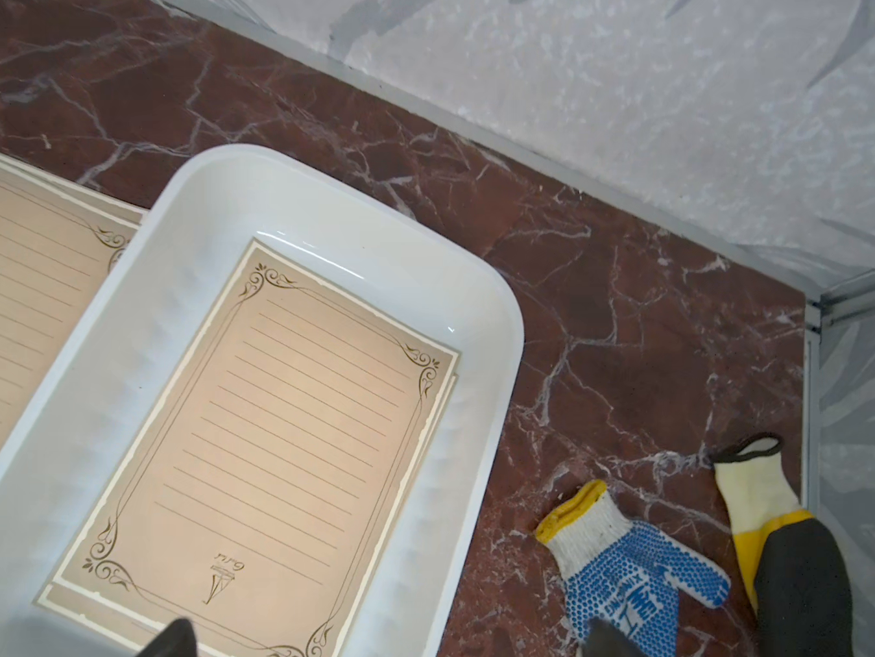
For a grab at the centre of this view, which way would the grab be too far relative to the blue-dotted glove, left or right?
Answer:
left
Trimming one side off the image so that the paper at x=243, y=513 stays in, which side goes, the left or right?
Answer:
right
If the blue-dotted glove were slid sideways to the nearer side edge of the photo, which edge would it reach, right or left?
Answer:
right
